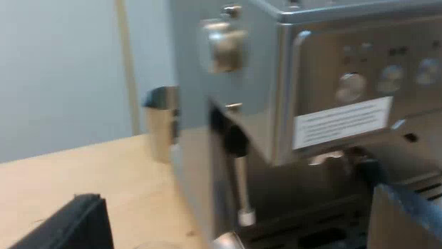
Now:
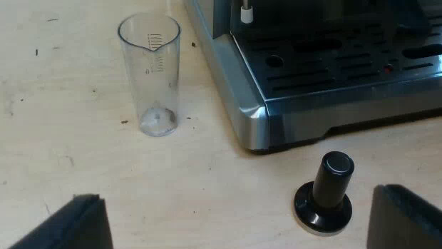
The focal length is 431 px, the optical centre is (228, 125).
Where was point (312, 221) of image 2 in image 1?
out of view
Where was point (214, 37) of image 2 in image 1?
[215, 238]
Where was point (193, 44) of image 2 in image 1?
[190, 233]
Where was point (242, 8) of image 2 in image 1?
[242, 211]
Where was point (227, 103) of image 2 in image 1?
out of view
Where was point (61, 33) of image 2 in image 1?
hidden
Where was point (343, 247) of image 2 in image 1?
out of view
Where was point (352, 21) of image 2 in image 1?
[350, 202]
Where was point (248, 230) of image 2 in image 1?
out of view
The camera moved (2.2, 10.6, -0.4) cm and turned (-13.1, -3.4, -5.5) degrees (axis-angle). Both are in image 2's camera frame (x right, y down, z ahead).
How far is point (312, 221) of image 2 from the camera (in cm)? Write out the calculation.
Same point in image 1: out of view, so can't triangulate
Estimated depth ≈ 36.1 cm
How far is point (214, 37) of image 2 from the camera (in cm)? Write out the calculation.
Same point in image 1: (215, 238)
Lens distortion: small
With the camera's turn undone = (215, 238) rotated by (13.1, 3.4, 5.5) degrees = (235, 137)
Shift in y = 137 - 37 = 100 px
Pixels from centre = 137 - 125 = 12 px
Depth = (focal length * move down - pixels from centre * move ahead) / shift = (431 * 10.6 - 12 * (-0.4)) / 100 = (4568.6 - (-4.8)) / 100 = 4573.4 / 100 = 45.7 cm
